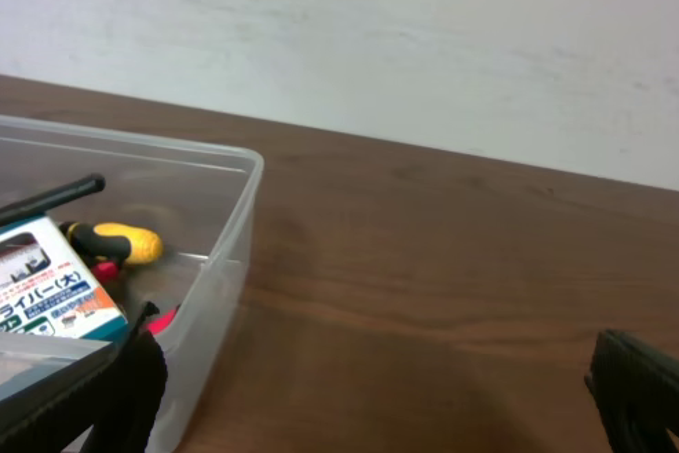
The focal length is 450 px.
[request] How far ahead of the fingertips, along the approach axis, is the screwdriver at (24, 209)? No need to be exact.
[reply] 0.19m
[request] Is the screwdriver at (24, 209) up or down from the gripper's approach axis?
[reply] down
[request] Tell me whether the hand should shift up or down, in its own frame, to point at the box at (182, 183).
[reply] down
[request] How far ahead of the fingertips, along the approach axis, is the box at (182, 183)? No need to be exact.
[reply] 0.24m
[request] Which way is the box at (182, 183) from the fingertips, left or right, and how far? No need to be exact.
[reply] 0.14m left
